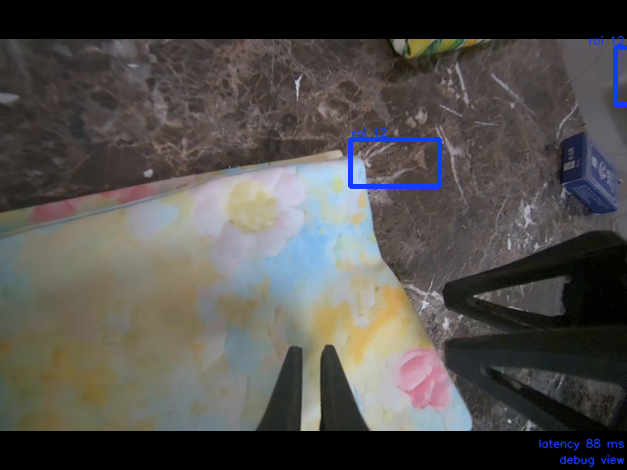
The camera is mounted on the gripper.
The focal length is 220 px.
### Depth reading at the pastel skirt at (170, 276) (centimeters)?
9.5 cm

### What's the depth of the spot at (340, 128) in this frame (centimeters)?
15.4 cm

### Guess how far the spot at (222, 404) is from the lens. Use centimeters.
9.8 cm

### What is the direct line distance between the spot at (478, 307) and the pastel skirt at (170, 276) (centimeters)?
17.4 cm

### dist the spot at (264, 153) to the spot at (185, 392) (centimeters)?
11.8 cm

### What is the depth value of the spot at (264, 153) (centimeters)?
13.2 cm

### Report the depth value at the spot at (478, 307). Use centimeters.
13.9 cm

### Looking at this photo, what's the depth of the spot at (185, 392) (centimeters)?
9.5 cm

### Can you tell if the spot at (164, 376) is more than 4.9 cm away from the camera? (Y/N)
Y

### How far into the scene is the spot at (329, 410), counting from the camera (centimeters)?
6.4 cm

